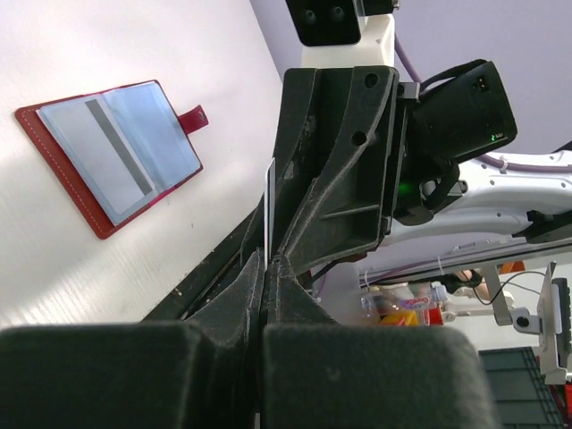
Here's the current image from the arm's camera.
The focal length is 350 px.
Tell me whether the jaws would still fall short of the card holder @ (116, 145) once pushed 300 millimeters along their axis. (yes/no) no
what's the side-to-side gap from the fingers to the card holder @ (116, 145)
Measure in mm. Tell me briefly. Should be 136 millimeters to the left.
